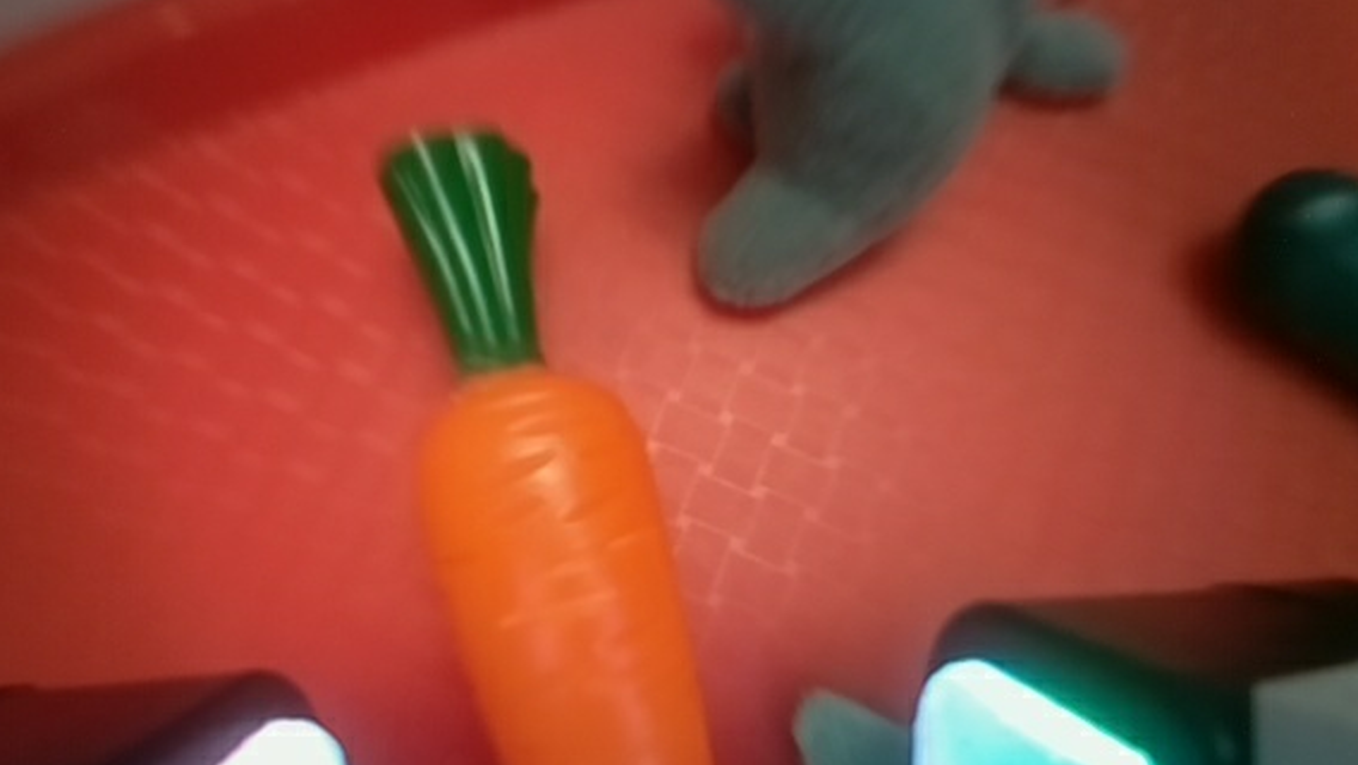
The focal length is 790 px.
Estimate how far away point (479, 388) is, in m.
0.10
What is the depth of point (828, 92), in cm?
9.4
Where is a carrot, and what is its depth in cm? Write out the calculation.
Pixel: (543, 515)
Endpoints: (448, 600), (668, 545)
Size in the image = √((668 - 448)² + (600 - 545)²) = 227 px
Physical size ≈ 2.8 cm
Distance from the camera = focal length × physical size / size in the image = 790 × 2.8 / 227 = 9.7 cm
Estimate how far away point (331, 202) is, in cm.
12.6
